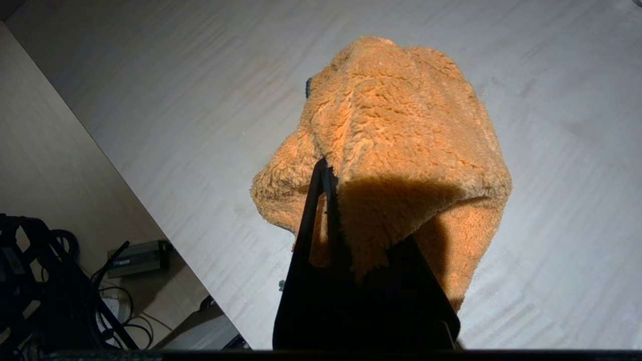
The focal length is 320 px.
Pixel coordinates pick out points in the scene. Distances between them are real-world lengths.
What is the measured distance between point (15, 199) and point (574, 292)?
171.4 cm

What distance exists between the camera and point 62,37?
1.392ft

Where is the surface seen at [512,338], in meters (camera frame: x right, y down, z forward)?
(0.148, 0.124, 0.254)

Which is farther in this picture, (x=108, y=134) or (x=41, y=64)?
(x=41, y=64)

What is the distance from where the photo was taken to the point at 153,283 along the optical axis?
1.10m

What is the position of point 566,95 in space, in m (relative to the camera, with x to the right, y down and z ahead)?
(0.216, -0.077, 0.288)

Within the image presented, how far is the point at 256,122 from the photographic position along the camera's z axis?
0.34 meters

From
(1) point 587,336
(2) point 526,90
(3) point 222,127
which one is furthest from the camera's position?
(3) point 222,127

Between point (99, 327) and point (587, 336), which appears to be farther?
point (99, 327)

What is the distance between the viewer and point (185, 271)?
3.593ft

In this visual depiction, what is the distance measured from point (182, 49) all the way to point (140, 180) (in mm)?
160

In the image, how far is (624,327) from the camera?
24.3 cm

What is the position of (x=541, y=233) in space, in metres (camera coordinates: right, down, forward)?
(0.180, 0.043, 0.267)

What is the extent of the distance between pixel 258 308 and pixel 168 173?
17.0 cm

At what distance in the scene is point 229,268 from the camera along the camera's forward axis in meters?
0.31

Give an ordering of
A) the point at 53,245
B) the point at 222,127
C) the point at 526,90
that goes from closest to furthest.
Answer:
the point at 526,90, the point at 222,127, the point at 53,245

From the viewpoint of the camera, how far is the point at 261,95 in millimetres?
345

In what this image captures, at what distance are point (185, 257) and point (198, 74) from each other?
0.20 meters

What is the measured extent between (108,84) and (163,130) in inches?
4.20

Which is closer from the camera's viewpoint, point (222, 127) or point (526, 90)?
point (526, 90)

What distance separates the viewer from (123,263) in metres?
1.08

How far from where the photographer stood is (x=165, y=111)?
1.195 ft

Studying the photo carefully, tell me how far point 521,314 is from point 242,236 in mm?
248
